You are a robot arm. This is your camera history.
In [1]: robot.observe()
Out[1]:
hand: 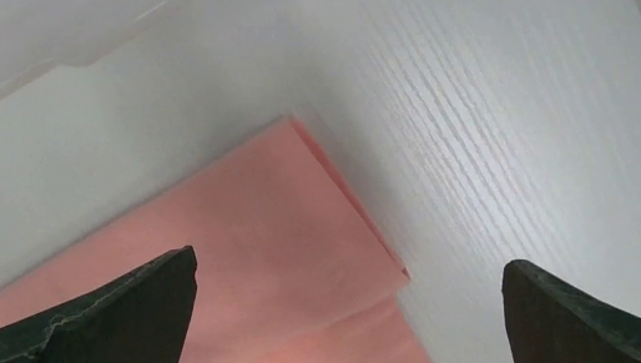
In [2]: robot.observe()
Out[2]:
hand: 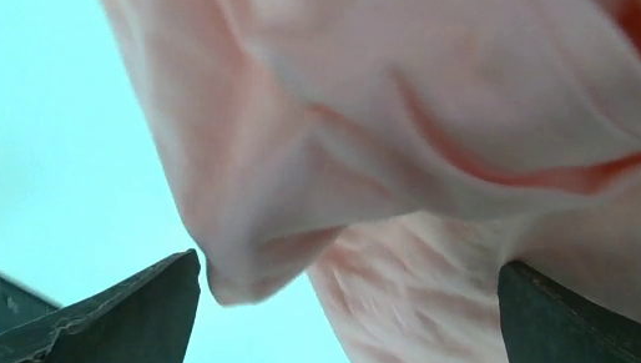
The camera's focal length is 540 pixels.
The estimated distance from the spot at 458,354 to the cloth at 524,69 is 90 millimeters.
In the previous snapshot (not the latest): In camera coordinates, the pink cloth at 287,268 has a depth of 243 millimeters.
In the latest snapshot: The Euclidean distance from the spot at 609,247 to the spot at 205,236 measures 112 millimeters.
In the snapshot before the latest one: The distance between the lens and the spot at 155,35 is 228 millimeters.
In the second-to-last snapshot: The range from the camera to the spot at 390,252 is 242 millimeters.
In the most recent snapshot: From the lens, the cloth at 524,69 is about 110 millimeters away.
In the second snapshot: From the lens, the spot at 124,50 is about 171 millimeters away.
